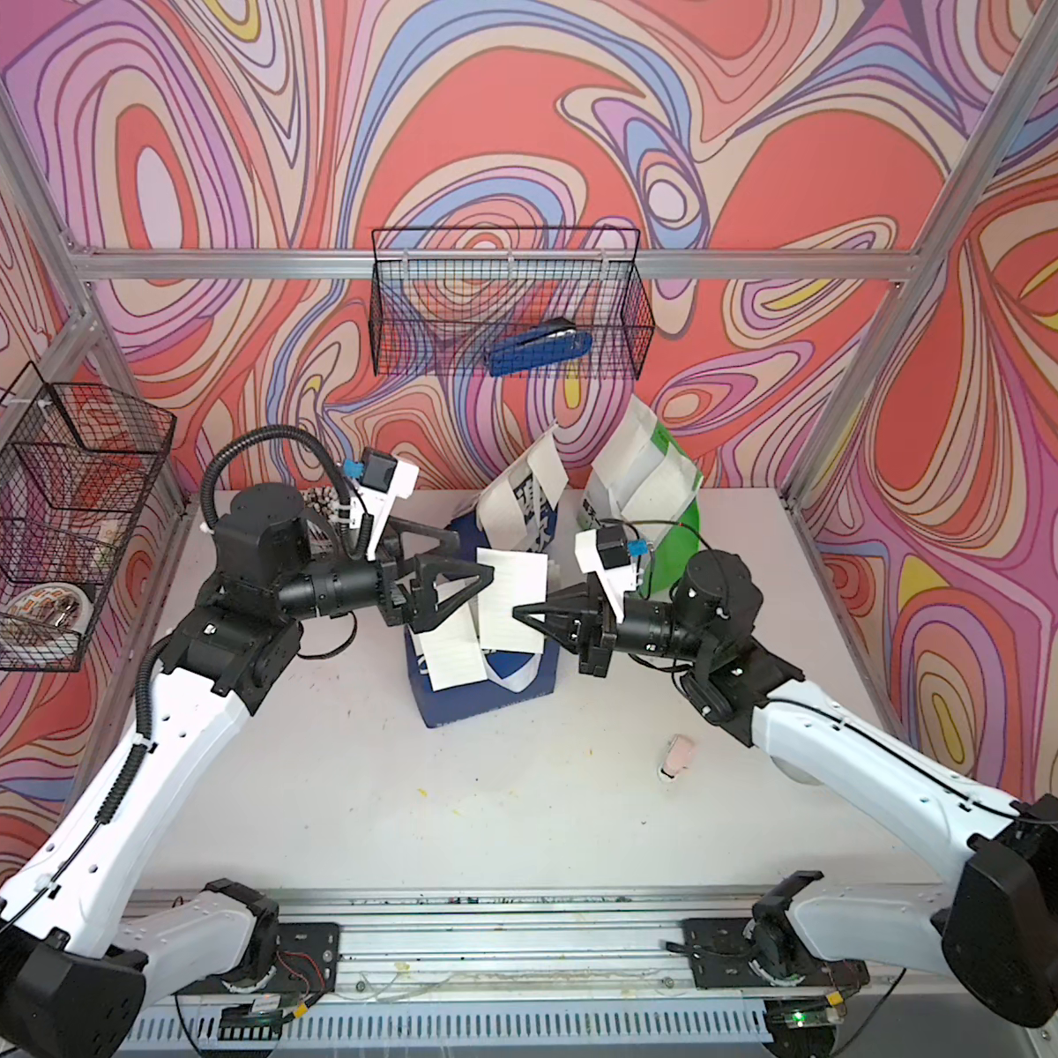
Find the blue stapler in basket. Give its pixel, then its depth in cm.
(558, 338), 90.2 cm
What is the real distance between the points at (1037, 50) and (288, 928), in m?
1.309
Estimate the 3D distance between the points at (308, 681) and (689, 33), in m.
0.964
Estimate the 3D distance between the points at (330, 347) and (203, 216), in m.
0.246
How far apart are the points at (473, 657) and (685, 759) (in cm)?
33.8
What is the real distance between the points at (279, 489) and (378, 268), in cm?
50.4
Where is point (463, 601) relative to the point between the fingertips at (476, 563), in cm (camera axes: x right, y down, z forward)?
-1.3, 3.2, -5.3
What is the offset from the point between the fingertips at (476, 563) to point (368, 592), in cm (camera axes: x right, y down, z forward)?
-9.6, 2.4, -4.8
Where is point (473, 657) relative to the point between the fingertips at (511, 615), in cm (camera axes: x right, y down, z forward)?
-3.8, 6.2, 12.2
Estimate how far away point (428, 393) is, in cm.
111.1
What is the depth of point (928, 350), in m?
0.928
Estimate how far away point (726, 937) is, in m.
0.758
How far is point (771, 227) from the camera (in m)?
0.901
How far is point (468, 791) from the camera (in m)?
0.877
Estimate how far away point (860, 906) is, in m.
0.570
